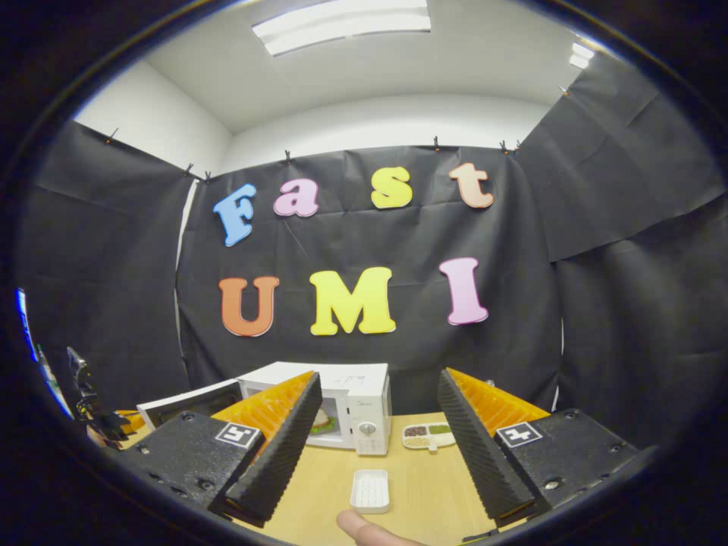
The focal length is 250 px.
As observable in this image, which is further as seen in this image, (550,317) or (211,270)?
(211,270)

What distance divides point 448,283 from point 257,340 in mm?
867

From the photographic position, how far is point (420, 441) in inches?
20.62

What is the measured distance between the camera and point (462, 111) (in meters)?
1.378

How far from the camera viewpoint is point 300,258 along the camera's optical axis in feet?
3.464

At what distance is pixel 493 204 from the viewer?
93.8 cm

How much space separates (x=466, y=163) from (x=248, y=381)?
136.4 centimetres

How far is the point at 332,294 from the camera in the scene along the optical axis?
0.996 m

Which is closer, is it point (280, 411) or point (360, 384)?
point (280, 411)

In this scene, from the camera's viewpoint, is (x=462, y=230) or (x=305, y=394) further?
(x=462, y=230)

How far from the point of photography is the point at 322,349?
943mm

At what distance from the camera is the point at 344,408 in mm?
513

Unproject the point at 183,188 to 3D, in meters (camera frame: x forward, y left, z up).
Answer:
(0.977, 0.996, 0.531)

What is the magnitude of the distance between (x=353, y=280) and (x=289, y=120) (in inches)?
69.83

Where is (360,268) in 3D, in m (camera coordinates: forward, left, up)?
(1.012, 0.014, 0.023)

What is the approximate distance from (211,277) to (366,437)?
3.242ft

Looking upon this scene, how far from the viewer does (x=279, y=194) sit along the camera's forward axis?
43.68 inches

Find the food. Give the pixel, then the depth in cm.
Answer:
(321, 421), 57.2 cm

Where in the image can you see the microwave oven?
[362, 409]
